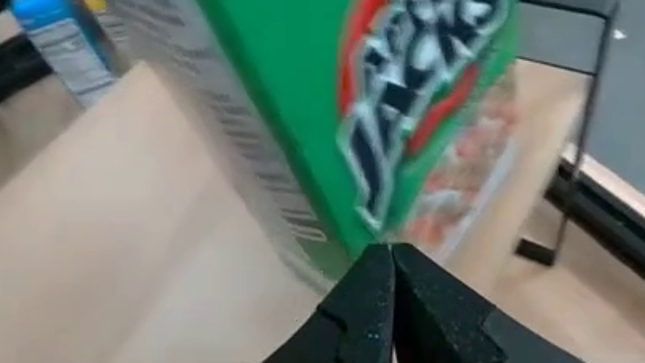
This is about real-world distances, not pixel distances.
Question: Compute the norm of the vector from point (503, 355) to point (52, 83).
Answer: Roughly 574 mm.

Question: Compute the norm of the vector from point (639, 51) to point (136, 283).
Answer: Roughly 1635 mm.

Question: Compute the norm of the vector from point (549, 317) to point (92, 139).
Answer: Roughly 250 mm.

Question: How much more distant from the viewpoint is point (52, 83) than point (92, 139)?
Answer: Looks like 304 mm.

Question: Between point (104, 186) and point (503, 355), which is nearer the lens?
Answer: Point (503, 355) is the nearer one.

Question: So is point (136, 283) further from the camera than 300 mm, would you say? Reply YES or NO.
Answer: NO

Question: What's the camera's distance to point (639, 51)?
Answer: Somewhere near 1433 mm.

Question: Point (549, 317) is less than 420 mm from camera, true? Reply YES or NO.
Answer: YES

